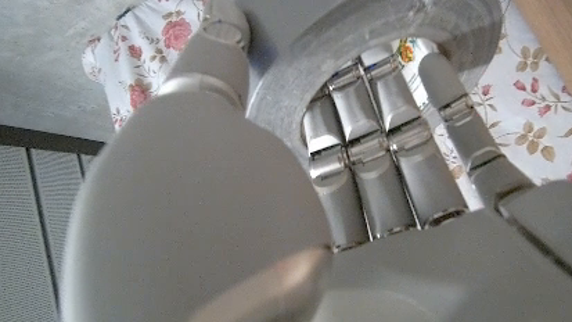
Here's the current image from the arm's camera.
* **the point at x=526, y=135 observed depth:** 440 mm.
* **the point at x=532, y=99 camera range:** 443 mm.
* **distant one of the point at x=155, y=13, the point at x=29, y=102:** The point at x=29, y=102.
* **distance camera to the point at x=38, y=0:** 969 mm.
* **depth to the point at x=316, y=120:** 119 mm.
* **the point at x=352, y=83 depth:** 117 mm.
